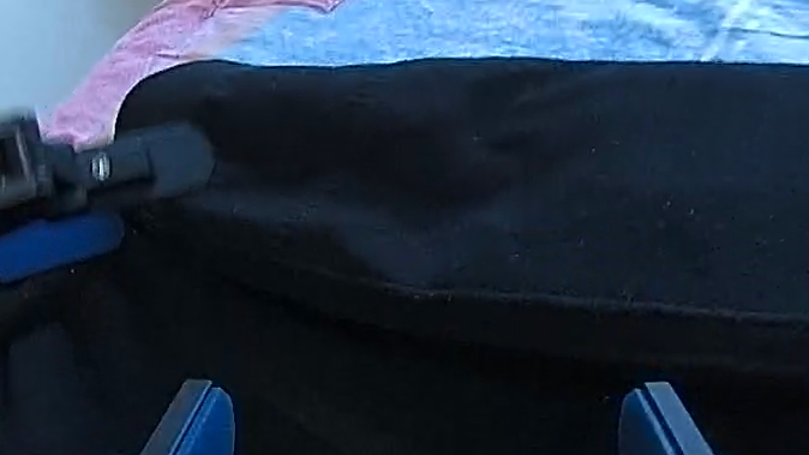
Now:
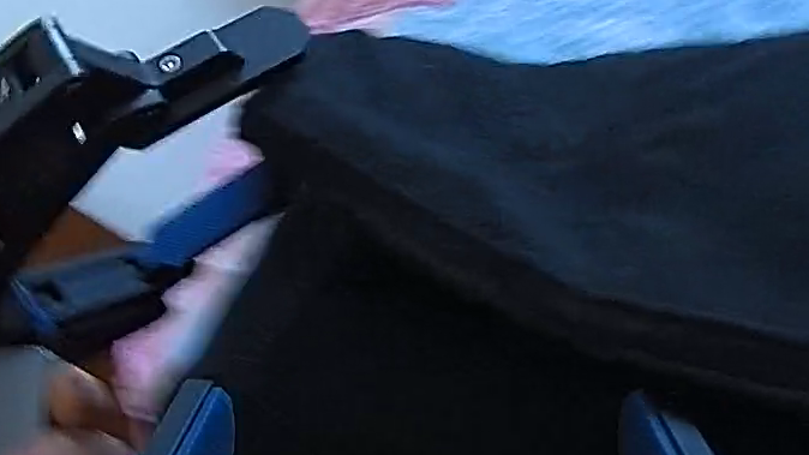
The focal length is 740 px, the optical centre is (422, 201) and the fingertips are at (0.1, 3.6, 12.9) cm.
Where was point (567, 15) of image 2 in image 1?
[435, 34]
